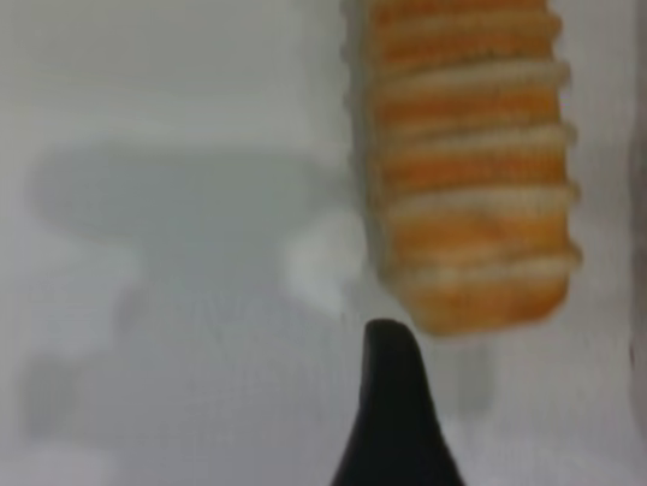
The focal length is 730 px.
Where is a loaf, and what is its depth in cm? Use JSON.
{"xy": [468, 113], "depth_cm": 21.8}
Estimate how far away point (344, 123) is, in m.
0.252
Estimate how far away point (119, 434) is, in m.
0.238
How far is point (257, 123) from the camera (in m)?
0.249
